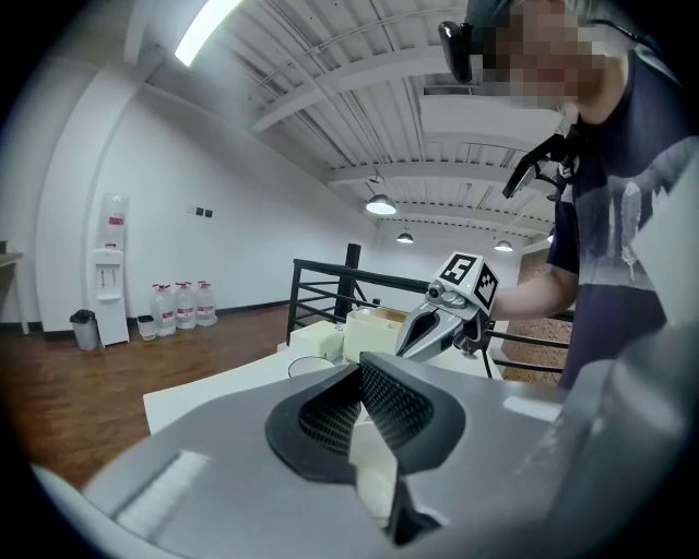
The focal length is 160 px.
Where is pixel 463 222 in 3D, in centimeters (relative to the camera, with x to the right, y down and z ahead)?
(292.8, -144.5, 382.5)

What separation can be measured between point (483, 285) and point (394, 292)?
382.6cm

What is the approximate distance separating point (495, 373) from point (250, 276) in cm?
264.9

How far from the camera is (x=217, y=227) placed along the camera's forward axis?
5.496ft

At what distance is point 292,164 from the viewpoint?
2.30m

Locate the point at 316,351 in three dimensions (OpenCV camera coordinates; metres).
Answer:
(-0.082, 0.163, 0.337)

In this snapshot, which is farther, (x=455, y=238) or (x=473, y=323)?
(x=455, y=238)

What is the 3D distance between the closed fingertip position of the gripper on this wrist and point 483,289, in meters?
0.19

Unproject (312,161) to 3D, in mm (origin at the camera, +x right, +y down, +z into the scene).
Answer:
(-720, -2039, 2533)

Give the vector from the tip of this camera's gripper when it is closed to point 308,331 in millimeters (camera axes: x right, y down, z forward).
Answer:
(-117, 81, 272)

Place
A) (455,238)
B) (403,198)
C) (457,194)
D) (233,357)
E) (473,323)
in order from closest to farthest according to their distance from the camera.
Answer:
(473,323) → (233,357) → (457,194) → (403,198) → (455,238)

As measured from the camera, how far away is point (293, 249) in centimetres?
270.6

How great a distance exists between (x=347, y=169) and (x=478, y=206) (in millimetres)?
2896

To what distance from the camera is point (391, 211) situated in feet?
7.73

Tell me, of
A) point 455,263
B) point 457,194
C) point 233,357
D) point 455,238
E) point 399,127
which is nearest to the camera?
point 455,263

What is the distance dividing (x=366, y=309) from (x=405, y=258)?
4271 millimetres

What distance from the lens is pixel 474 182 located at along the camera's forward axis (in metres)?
1.87

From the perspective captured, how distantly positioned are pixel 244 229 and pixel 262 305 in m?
1.17

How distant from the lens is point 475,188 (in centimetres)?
236.1

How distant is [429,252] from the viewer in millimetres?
4238

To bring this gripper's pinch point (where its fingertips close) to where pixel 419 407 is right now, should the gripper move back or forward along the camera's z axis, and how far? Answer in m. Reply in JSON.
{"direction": "back", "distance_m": 0.055}

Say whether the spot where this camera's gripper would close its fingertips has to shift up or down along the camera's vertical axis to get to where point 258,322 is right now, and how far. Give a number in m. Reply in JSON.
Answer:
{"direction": "down", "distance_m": 0.563}

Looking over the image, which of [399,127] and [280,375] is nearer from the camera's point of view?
[280,375]

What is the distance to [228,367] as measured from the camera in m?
1.08

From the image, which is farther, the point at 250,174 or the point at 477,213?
the point at 477,213

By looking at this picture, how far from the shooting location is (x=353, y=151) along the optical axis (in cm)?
223.1

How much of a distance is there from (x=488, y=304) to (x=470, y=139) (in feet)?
7.20
